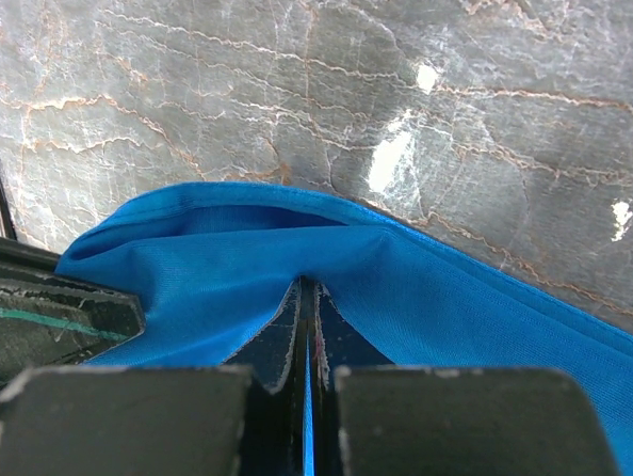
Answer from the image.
The range from the camera to the spot at pixel (68, 427) is 31 millimeters.
The camera depth at the spot at pixel (310, 281) is 139 millimeters.
Checking the spot at pixel (618, 190) against the spot at pixel (416, 290), the one with less depth is the spot at pixel (618, 190).
